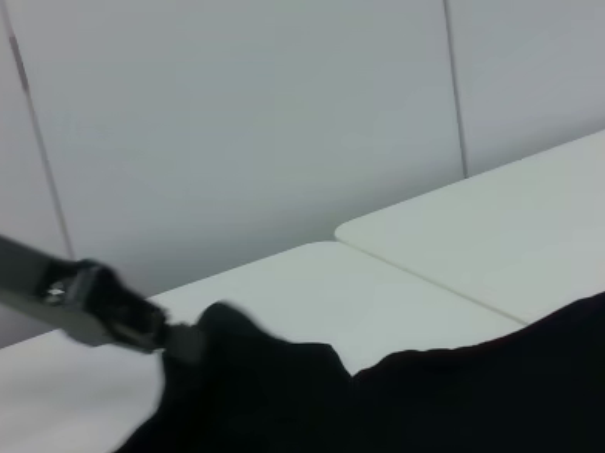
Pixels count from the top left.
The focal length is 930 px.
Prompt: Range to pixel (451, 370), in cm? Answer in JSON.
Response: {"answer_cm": 56.4}

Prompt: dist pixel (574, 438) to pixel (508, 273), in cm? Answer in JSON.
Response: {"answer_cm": 22.6}

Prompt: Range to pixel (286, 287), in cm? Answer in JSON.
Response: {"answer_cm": 74.5}

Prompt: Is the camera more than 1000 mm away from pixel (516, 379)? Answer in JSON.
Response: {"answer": false}

